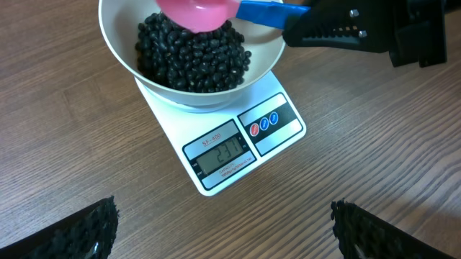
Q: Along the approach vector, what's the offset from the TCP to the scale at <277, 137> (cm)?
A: Approx. 17.7cm
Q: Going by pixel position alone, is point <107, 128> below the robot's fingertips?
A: No
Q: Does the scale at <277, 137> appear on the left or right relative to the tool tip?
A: Right
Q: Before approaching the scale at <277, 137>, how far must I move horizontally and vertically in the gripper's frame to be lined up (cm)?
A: 5.6cm right / 5.8cm down
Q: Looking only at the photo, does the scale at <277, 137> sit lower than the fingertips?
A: No
